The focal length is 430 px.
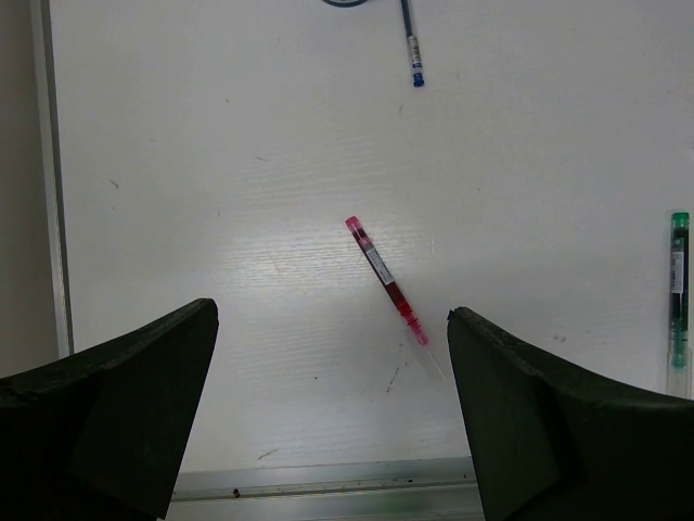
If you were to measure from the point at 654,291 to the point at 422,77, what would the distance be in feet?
0.77

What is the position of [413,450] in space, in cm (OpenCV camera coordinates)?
(5.1, 14.2, 32.2)

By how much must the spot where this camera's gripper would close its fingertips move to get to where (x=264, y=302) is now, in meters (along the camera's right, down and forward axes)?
(-0.059, 0.013, 0.187)

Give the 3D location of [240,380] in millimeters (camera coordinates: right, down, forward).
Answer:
(-85, 91, 336)

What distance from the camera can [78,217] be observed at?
35.3 cm

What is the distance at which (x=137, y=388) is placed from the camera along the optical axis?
95 mm

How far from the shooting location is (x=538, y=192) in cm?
31.9

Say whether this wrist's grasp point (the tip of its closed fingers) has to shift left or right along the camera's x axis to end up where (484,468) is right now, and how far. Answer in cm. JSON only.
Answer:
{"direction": "right", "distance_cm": 4.1}

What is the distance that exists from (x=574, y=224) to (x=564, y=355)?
0.321ft

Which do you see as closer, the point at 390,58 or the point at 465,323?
the point at 465,323

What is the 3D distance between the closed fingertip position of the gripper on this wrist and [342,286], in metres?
0.18

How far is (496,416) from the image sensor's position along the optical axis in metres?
0.10

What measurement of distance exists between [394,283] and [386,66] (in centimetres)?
17.0

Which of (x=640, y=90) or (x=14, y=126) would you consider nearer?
(x=640, y=90)

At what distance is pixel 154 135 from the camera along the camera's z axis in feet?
1.15

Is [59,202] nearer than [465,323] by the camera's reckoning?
No

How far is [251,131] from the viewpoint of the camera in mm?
342

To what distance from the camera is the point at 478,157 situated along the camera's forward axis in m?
0.32

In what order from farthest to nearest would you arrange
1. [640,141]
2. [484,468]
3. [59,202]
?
[59,202], [640,141], [484,468]

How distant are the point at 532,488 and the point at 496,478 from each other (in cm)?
2.1

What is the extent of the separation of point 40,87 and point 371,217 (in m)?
0.31

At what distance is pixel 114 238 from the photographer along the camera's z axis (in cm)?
35.0

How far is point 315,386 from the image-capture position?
1.085 feet

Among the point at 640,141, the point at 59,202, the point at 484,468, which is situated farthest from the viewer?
the point at 59,202

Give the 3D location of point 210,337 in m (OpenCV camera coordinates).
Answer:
(-0.047, 0.025, 0.146)

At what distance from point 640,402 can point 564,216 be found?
287 mm

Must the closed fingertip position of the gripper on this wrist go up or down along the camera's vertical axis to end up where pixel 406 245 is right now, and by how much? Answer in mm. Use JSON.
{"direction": "up", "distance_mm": 31}
